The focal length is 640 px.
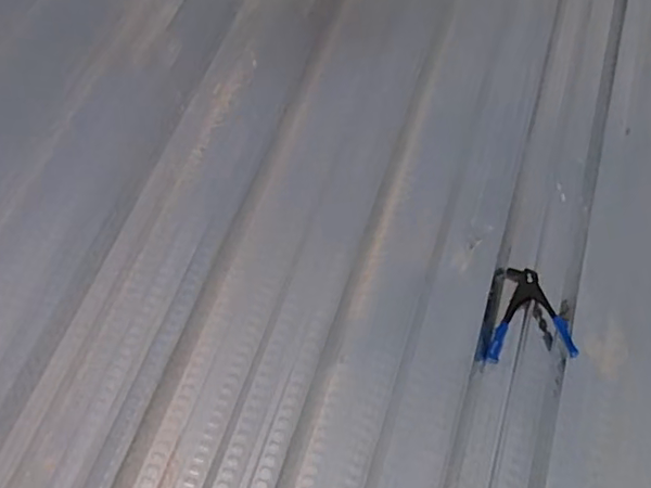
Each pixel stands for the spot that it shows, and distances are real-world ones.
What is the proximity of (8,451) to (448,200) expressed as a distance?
119.7 centimetres

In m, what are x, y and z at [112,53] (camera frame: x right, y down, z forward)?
(-0.686, -0.615, 2.110)

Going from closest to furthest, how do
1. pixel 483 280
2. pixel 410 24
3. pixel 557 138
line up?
pixel 483 280 → pixel 557 138 → pixel 410 24

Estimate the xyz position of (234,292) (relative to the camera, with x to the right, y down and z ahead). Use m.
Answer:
(-0.226, 0.121, 1.621)

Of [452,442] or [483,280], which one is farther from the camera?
[483,280]

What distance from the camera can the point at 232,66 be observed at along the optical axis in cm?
199.5

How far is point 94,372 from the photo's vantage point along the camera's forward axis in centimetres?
155.7

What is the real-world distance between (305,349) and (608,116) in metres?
1.039

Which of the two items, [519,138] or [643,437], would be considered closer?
[643,437]

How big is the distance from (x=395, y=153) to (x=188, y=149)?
59.6 centimetres

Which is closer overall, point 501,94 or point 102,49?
point 501,94

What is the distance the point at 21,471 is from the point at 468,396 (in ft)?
3.324

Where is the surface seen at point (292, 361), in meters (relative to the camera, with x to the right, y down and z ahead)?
(-0.076, 0.274, 1.491)

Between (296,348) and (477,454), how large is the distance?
1.548 feet

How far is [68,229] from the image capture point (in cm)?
178.5

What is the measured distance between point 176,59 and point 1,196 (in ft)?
2.146

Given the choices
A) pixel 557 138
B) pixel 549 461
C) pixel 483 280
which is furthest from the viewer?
pixel 557 138

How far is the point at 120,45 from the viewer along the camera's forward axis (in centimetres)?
211.5

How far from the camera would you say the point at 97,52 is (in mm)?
2123

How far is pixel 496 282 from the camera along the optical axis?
5.020 feet

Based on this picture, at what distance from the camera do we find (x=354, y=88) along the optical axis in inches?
75.12

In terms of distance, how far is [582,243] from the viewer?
5.091 feet

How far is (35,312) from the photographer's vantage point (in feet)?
5.467
